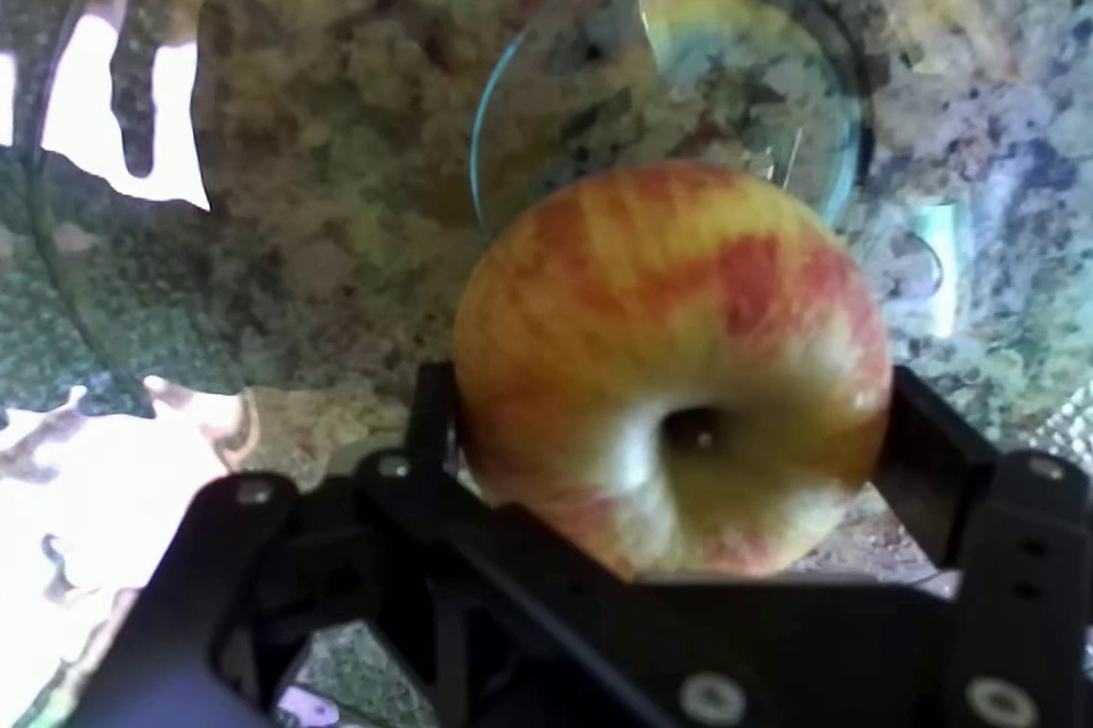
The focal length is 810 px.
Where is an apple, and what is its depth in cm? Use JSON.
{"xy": [672, 360], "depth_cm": 13.1}
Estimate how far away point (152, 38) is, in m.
0.167
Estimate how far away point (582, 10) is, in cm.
16.7
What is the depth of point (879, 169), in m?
0.187
